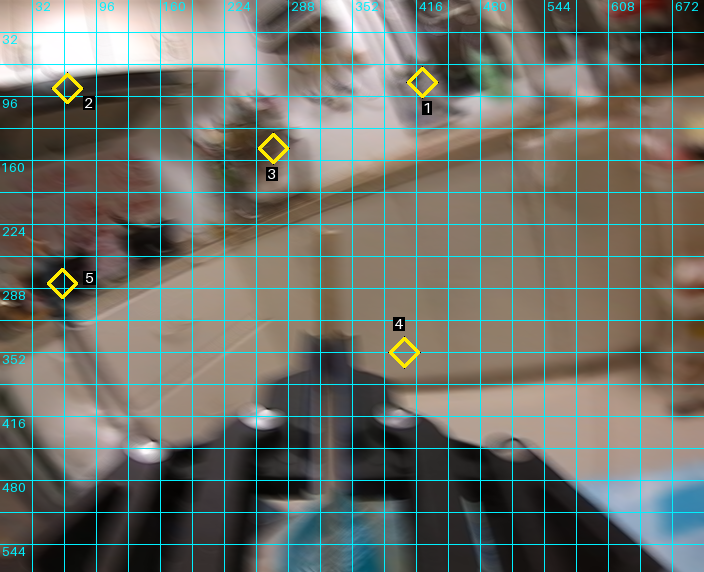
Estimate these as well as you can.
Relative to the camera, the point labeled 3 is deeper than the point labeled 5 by 0.79 meters.
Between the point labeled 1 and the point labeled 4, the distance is 1.17 meters.
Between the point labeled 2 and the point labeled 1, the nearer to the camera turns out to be the point labeled 2.
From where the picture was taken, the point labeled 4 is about 1.30 meters away.
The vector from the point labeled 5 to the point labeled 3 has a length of 1.21 meters.
